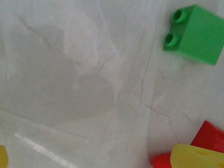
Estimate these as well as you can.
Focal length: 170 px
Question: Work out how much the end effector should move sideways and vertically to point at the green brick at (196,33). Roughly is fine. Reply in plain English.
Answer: 7 centimeters to the right and 6 centimeters up to line up with the green brick at (196,33).

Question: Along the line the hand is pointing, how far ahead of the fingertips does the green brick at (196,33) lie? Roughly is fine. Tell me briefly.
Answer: 5 centimeters.

